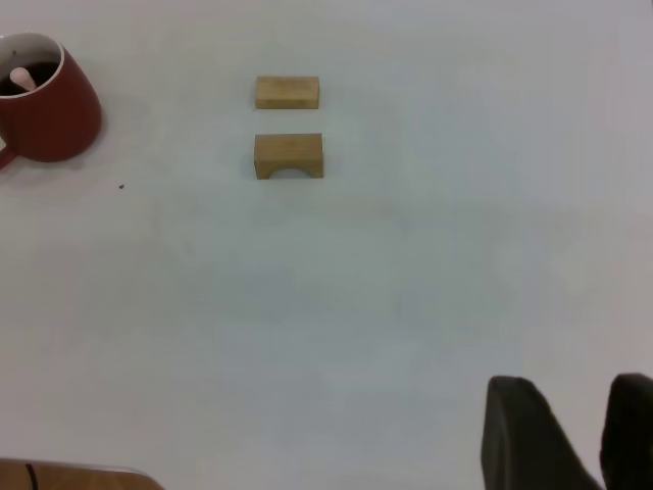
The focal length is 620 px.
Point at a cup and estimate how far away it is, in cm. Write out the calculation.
Pixel: (51, 118)
Edge pixels: (51, 39), (51, 161)
Apparent span = 161 - 39 = 122 px
True span ≈ 11.1 cm
Depth = focal length × true span / apparent span = 620 × 11.1 / 122 = 56.4 cm
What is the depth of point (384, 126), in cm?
61.9
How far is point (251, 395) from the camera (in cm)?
49.1
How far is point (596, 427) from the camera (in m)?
0.478
